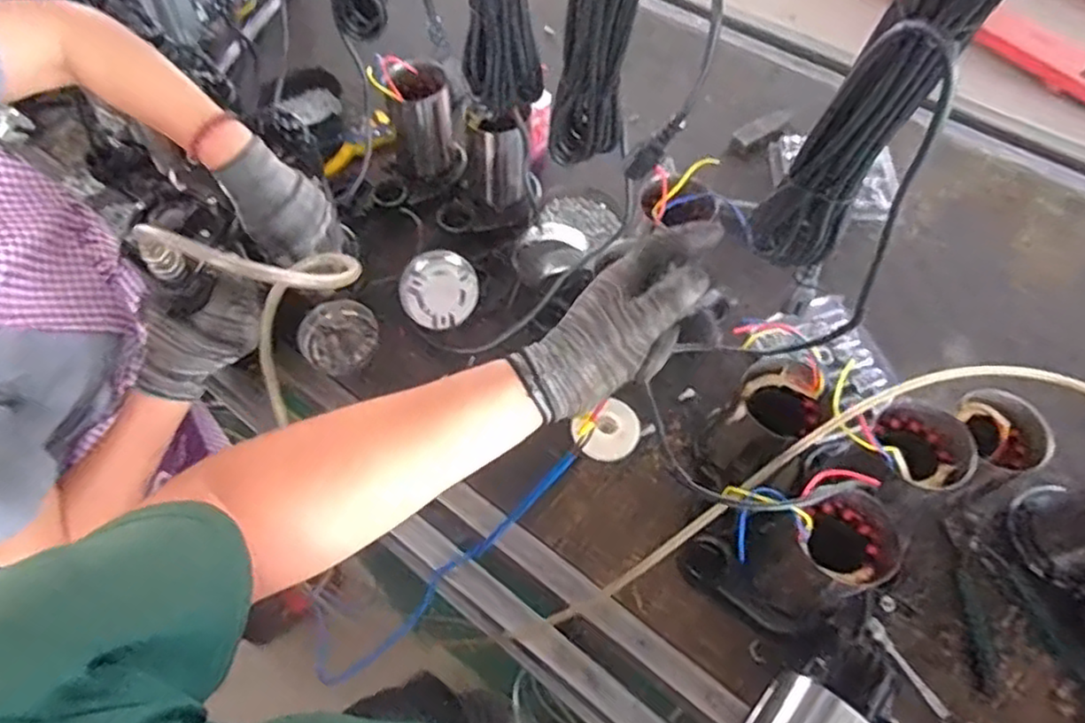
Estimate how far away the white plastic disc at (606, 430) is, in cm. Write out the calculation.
Endpoints: (579, 451), (637, 415)
Actual size ~ 8.4 cm
Size in the image = sqrt((637 - 579)**2 + (451 - 415)**2) = 68 px
Focal length ~ 690 px
Depth = focal length * actual size / size in the image = 690 * 8.4 / 68 = 85.2 cm
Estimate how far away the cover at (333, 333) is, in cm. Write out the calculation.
Endpoints: (296, 337), (379, 337)
Actual size ~ 11.3 cm
Size in the image = 379 - 296 = 83 px
Depth = focal length * actual size / size in the image = 690 * 11.3 / 83 = 93.9 cm
